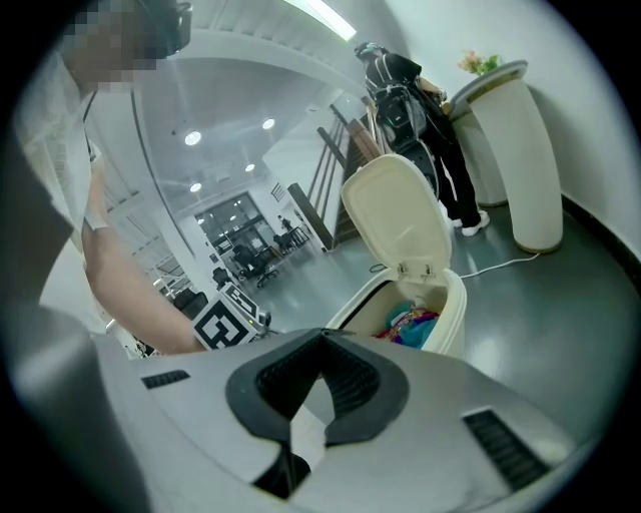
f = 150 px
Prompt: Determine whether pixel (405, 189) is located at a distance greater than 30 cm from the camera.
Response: no

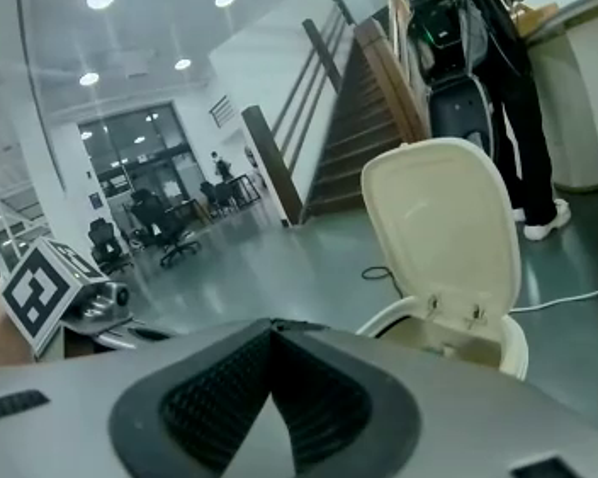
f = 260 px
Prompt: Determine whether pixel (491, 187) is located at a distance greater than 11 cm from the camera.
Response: yes

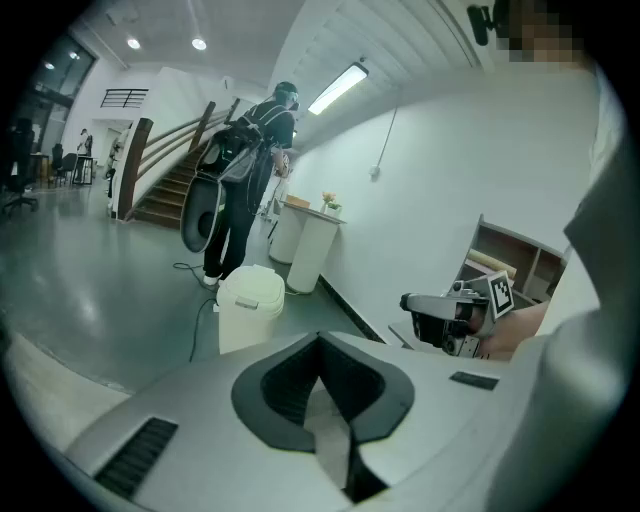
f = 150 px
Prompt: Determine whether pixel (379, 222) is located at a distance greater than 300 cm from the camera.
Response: no

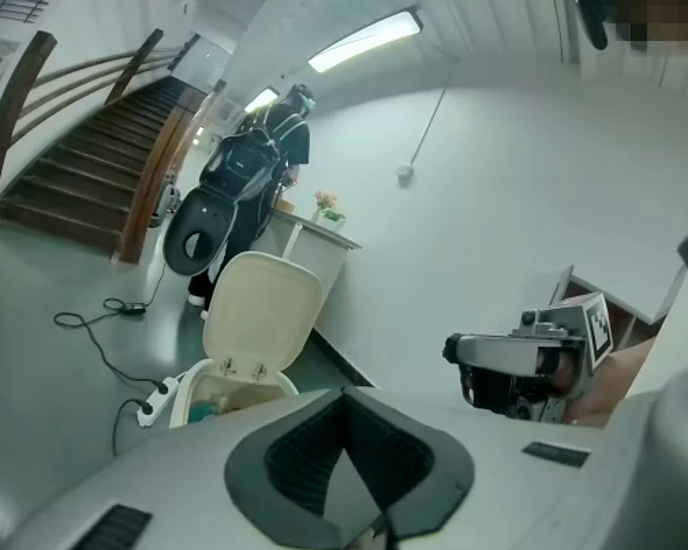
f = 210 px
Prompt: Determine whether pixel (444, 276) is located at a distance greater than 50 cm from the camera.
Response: yes

